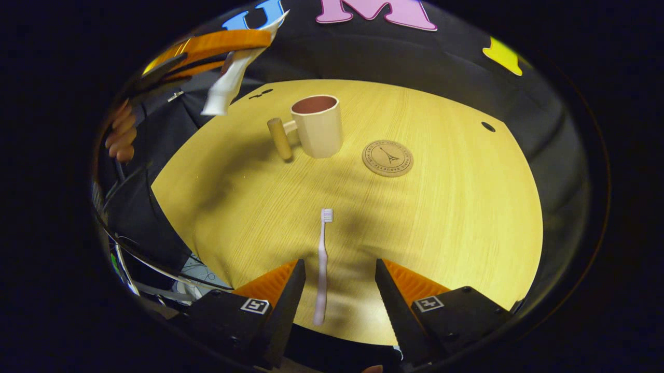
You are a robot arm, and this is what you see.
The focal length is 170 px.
Estimate how far from the lens the toothbrush at pixel (322, 264) is.

186 millimetres.

Could you check if the desktop at pixel (440, 217) is closer to the camera than 400 millimetres?

Yes.

How much distance lies between the toothbrush at pixel (322, 264) and the round coaster at pixel (387, 158), point to point?

213 millimetres.

Need the camera-distance difference: the round coaster at pixel (387, 158) minus the cup at pixel (317, 126).

46 millimetres.

Say which is nearer to the lens: the point at (374, 234) or the point at (411, 94).

The point at (374, 234).

In terms of distance from the camera, does the point at (331, 189) exceed the point at (254, 100)?

No.

What's the extra depth of the point at (371, 149) beyond the point at (271, 266)?

95 millimetres.

